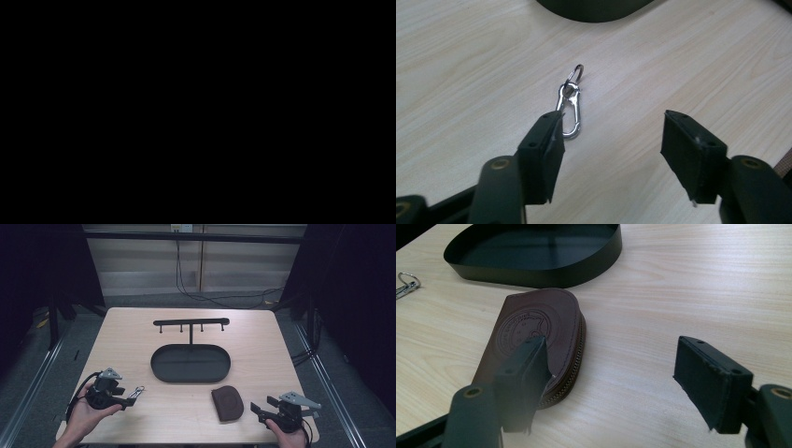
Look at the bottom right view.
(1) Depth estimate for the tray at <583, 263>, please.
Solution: Its depth is about 22.5 cm.
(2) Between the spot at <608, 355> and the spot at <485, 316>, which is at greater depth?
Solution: Probably the spot at <485, 316>.
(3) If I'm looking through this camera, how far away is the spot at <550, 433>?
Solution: Maybe 15.0 cm.
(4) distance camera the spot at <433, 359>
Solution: Around 22.4 cm.
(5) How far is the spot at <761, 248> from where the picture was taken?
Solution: 21.2 cm from the camera.
